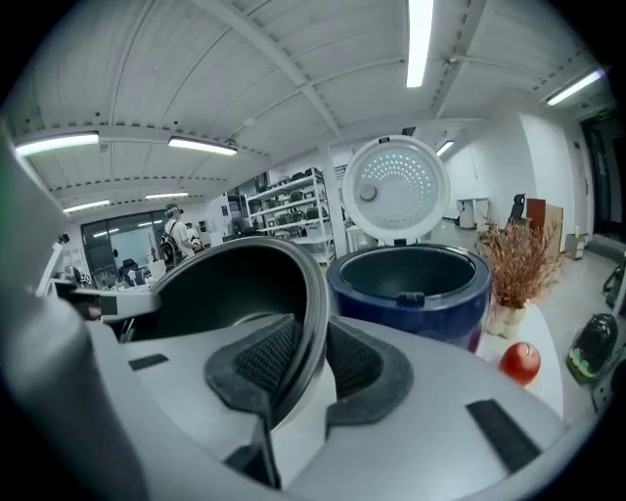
Prompt: How far back is the spot at x=328, y=174 relative to the spot at x=344, y=297, as seen by the camera?
Response: 9.1 feet

Prompt: Relative to the camera, is the spot at x=260, y=153 farther off than the spot at x=344, y=113? (Y/N)
Response: Y

Prompt: Quick one: depth of the spot at x=306, y=186?
Response: 10.3 feet

Prompt: Check whether the distance from the camera to the spot at x=295, y=217 is below 7 feet. (Y/N)
Response: N

Prompt: So how far away from us is the spot at x=217, y=148 in this picture?
Response: 6.2 feet

Prompt: Measure the straight-line distance from the spot at x=344, y=297 to the spot at x=295, y=217.
Response: 10.2 feet

Prompt: Tell me how far it is between the spot at x=260, y=153 and the spot at x=217, y=148.
Response: 4.6 feet

